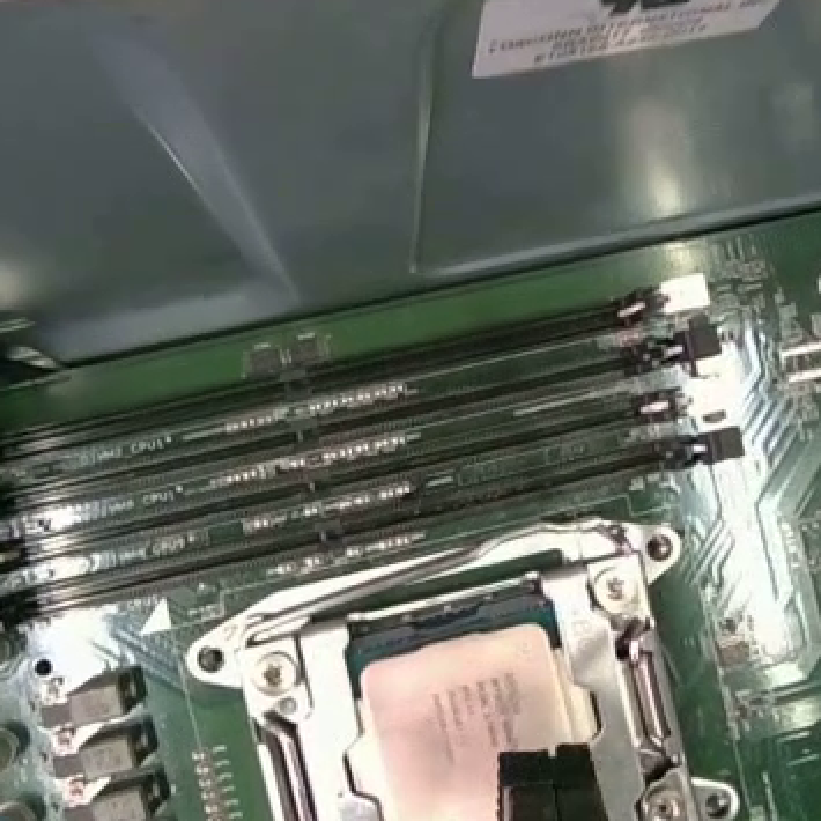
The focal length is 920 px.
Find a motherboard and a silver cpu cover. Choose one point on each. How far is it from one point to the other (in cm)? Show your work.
Motherboard: at (146, 632), depth ~ 18.1 cm
Silver cpu cover: at (385, 708), depth ~ 17.9 cm
Difference across the image ~ 5.0 cm
Depth difference = 18.1 - 17.9 = 0.2 cm
Straight-line distance = sqrt(difference across the image**2 + depth difference**2) = sqrt(5.0**2 + 0.2**2) = 5.0 cm
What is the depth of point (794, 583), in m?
0.197
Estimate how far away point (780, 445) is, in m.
0.198
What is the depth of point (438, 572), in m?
0.186
